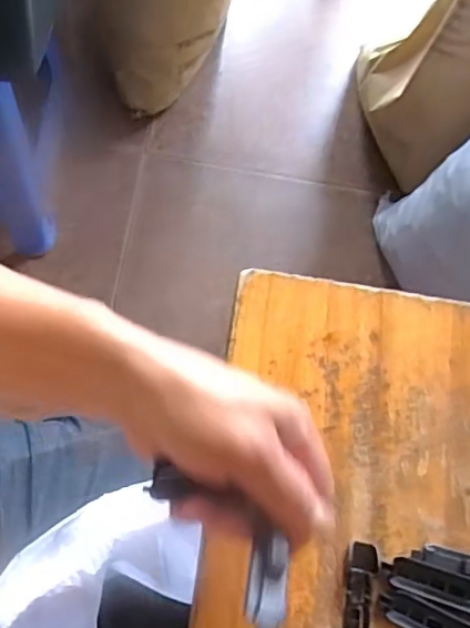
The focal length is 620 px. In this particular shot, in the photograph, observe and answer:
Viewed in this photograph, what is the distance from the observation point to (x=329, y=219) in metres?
1.403

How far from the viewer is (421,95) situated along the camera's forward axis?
124.3cm

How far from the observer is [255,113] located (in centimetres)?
144.7

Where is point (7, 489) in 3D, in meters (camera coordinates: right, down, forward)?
(-0.194, 0.151, 0.489)

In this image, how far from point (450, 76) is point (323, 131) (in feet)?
0.989

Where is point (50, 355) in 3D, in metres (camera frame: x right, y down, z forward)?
(-0.097, 0.023, 0.310)

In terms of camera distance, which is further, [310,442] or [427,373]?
[427,373]

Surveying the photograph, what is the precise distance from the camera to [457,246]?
42.75 inches

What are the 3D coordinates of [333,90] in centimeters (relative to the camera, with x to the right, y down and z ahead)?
(20.2, -48.0, 150.0)

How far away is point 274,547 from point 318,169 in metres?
1.208

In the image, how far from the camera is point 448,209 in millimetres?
1068

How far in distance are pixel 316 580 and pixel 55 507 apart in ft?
0.805

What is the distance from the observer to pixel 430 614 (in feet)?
1.134

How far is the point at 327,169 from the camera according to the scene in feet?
4.655

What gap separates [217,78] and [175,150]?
20.2cm

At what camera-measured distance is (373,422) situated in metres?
0.397

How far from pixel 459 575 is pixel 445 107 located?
1042 millimetres

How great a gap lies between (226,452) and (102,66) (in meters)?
1.410

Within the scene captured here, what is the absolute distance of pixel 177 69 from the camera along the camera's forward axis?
1.361 m
